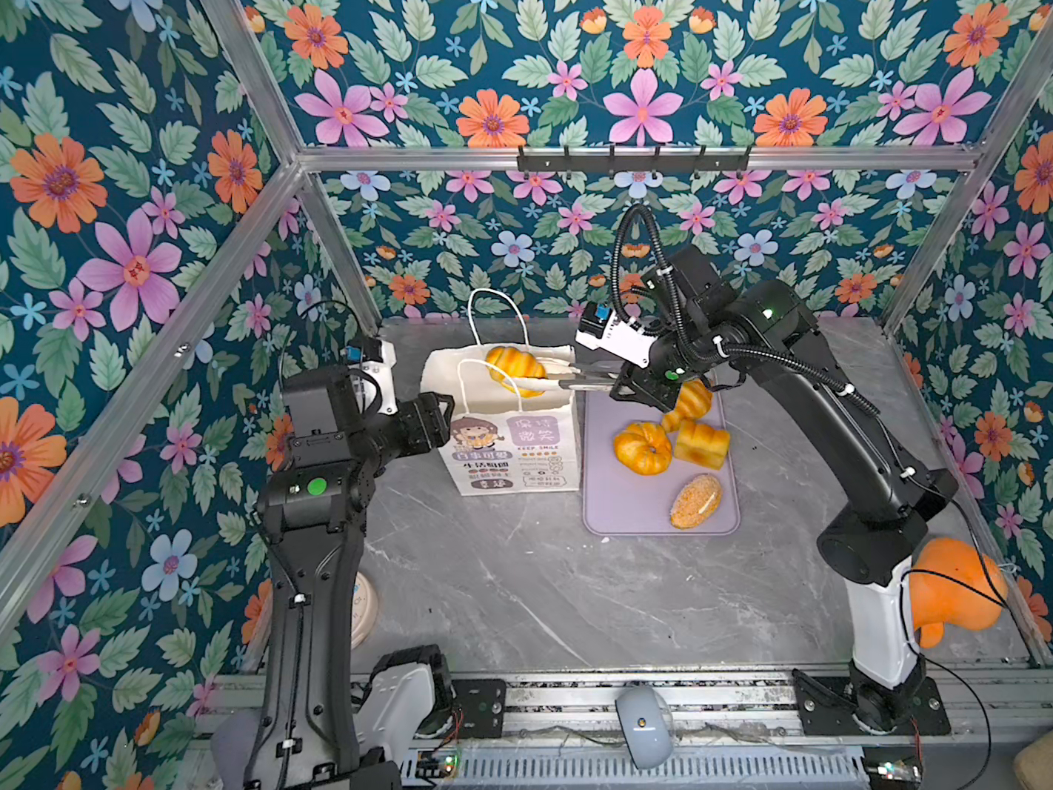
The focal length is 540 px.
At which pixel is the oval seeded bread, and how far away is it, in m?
(697, 499), 0.903 m
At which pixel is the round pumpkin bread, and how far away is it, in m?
(643, 447), 0.981 m
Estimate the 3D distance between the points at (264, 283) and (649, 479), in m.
0.734
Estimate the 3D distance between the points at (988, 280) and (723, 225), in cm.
47.7
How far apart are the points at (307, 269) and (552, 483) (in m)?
0.622
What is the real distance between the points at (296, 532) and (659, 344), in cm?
39.5
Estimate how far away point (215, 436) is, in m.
0.798
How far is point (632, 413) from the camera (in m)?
1.064
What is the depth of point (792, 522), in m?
0.931
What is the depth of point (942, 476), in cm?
50.1
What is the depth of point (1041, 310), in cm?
84.9
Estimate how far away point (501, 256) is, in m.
1.136
